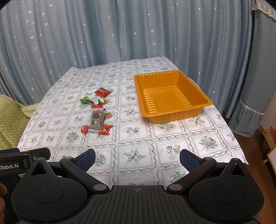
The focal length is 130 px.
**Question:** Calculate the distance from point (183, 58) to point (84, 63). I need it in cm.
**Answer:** The direct distance between point (183, 58) and point (84, 63) works out to 85.1 centimetres.

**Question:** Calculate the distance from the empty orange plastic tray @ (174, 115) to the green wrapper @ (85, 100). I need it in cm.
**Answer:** The direct distance between the empty orange plastic tray @ (174, 115) and the green wrapper @ (85, 100) works out to 35.5 centimetres.

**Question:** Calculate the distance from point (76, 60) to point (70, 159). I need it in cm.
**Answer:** The direct distance between point (76, 60) and point (70, 159) works out to 106.0 centimetres.

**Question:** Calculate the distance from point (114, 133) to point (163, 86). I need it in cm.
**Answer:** The direct distance between point (114, 133) and point (163, 86) works out to 31.5 centimetres.

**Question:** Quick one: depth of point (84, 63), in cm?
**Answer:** From the viewpoint of this photo, point (84, 63) is 93.4 centimetres away.

